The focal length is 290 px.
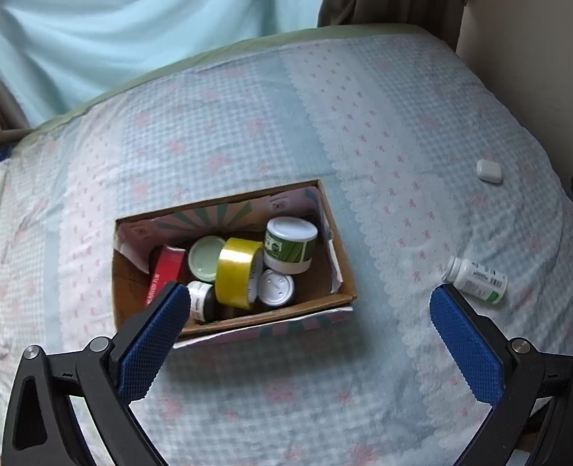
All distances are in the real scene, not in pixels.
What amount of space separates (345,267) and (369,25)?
2.509 ft

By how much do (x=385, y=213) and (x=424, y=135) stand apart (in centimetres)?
20.0

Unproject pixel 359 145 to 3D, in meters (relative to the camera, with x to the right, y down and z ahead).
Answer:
(0.136, -0.164, 0.503)

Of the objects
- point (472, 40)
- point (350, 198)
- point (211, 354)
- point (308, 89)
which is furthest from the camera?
point (472, 40)

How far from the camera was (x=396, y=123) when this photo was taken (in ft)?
1.69

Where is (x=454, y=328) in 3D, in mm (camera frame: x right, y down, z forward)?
(60, 37, 87)

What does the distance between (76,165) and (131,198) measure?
24.6cm

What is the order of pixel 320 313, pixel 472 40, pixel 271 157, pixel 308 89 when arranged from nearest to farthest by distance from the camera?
pixel 320 313, pixel 271 157, pixel 308 89, pixel 472 40

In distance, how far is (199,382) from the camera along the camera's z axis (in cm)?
37.2

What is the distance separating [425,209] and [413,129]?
181 mm

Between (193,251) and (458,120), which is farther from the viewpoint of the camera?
(458,120)

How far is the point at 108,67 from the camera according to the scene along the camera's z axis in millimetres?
768

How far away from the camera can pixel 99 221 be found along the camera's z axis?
0.49 meters

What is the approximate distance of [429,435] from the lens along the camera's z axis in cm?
29.9

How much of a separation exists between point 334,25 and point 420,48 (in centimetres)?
28.8

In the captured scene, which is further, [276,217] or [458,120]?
[458,120]

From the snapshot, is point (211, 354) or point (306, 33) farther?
point (306, 33)

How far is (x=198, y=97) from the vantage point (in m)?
0.59

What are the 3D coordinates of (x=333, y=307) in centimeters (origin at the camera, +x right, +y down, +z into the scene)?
(5.3, 8.7, 32.1)

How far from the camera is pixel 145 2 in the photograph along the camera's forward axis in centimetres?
60.5

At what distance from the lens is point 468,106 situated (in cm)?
51.8

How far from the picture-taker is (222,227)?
436 mm

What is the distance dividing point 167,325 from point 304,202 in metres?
0.34
